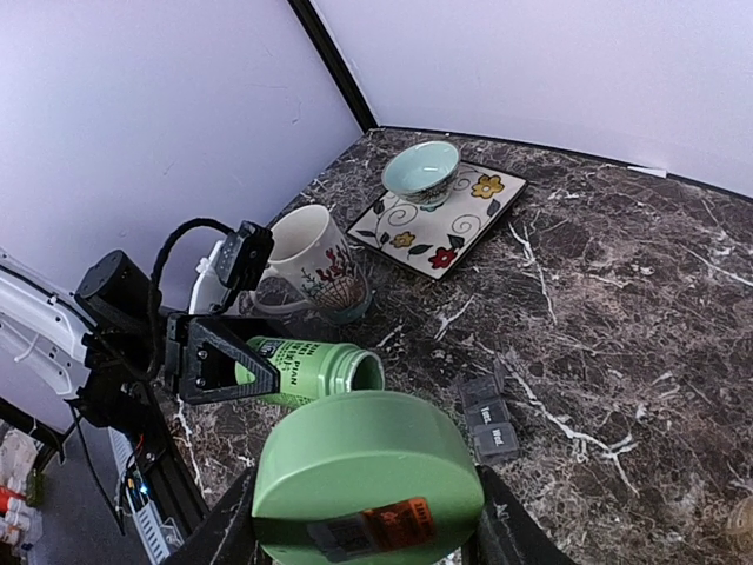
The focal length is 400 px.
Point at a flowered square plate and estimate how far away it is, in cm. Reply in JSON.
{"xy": [427, 240], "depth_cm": 54.5}
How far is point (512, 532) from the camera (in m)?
0.062
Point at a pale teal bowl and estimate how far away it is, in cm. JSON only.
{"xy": [432, 161], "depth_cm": 58.1}
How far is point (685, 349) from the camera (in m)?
0.303
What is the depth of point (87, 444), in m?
0.610
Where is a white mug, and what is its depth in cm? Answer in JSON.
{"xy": [310, 256], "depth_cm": 43.1}
